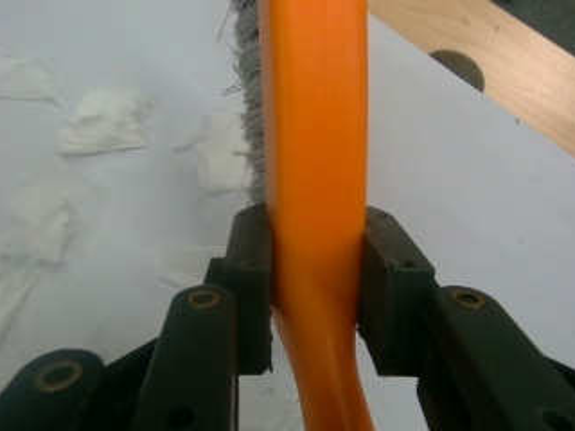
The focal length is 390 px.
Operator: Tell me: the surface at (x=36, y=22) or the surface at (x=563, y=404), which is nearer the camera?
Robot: surface at (x=563, y=404)
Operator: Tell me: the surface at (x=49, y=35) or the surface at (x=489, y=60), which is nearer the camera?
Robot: surface at (x=49, y=35)
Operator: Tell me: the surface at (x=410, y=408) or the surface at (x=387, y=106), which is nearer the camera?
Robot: surface at (x=410, y=408)
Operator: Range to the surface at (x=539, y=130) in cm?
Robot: 28.7
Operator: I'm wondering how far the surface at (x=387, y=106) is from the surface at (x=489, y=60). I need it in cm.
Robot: 11.3
